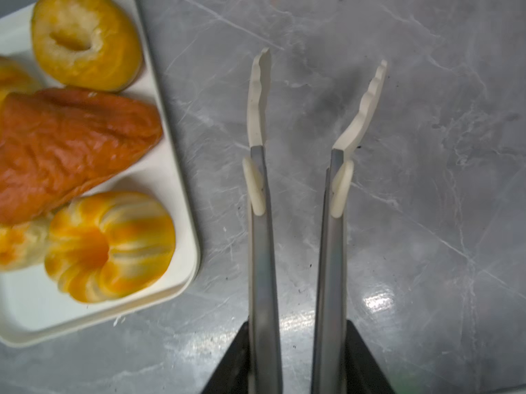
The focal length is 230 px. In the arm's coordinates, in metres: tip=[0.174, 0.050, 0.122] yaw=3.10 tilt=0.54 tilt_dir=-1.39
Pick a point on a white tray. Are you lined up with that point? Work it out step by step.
White tray: pixel (31, 313)
Spot straight below the gripper: (293, 332)
Error right in the image ≈ -0.278 m
Error up in the image ≈ -0.046 m (measured in the arm's xy plane; from this camera angle, the point appears above the landing spot)
Image right, in the arm's axes = (cos(yaw), sin(yaw)) = (cos(3.10), sin(3.10)) = (-0.999, 0.042)
Image up, in the arm's axes = (-sin(yaw), cos(yaw)) = (-0.042, -0.999)
Move = error right * image right + error up * image up = -0.278 * (-0.999, 0.042) + (-0.046) * (-0.042, -0.999) = (0.280, 0.034) m
Target = tip + move = (0.174, 0.050) + (0.280, 0.034) = (0.454, 0.084) m
Distance to move = sqrt(0.280^2 + 0.034^2) = 0.282 m
Lined up (within 0.02 m)? 0.282 >= 0.02, so no
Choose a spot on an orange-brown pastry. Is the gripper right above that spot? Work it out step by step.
Orange-brown pastry: pixel (75, 135)
Spot straight below the gripper: (293, 332)
Error right in the image ≈ -0.173 m
Error up in the image ≈ 0.101 m
Image right, in the arm's axes = (cos(yaw), sin(yaw)) = (cos(3.10), sin(3.10)) = (-0.999, 0.042)
Image up, in the arm's axes = (-sin(yaw), cos(yaw)) = (-0.042, -0.999)
Move = error right * image right + error up * image up = -0.173 * (-0.999, 0.042) + 0.101 * (-0.042, -0.999) = (0.169, -0.108) m
Target = tip + move = (0.174, 0.050) + (0.169, -0.108) = (0.343, -0.058) m
Distance to move = sqrt(0.169^2 + (-0.108)^2) = 0.201 m
Lined up (within 0.02 m)? 0.201 >= 0.02, so no
